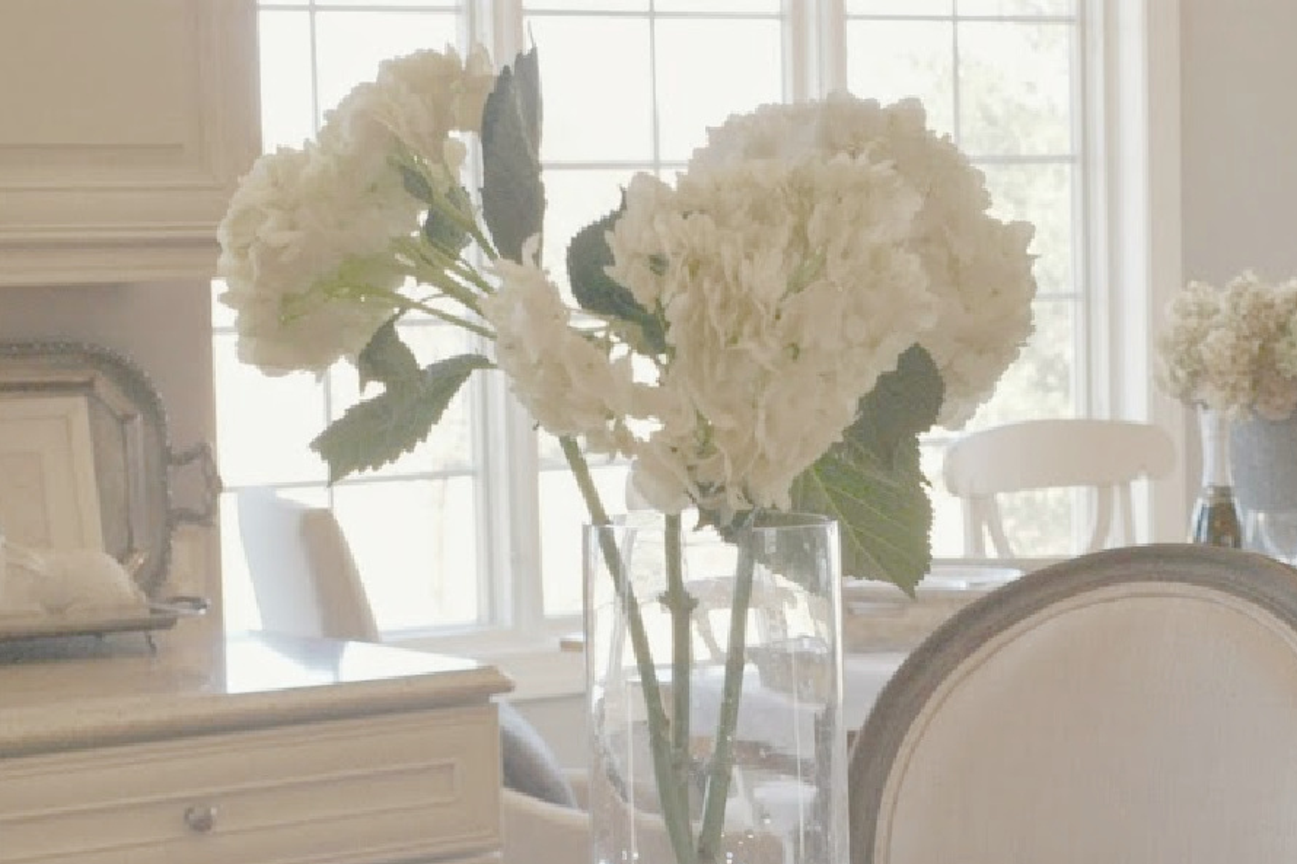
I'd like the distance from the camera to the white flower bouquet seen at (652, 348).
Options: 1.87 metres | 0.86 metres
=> 1.87 metres
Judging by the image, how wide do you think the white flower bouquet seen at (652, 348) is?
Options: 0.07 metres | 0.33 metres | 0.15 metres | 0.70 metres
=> 0.33 metres
